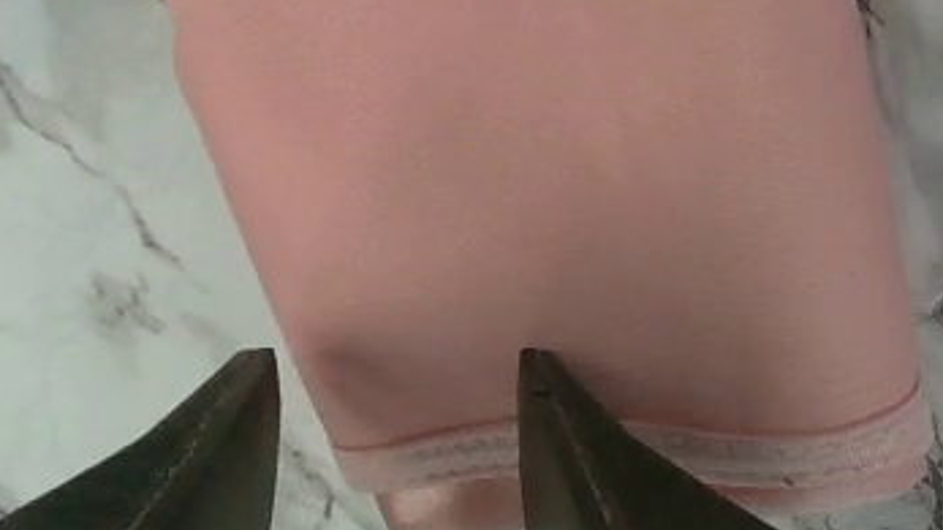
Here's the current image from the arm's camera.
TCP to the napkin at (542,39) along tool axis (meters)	0.019
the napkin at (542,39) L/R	right
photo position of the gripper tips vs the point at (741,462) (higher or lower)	higher
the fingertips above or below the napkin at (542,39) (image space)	below
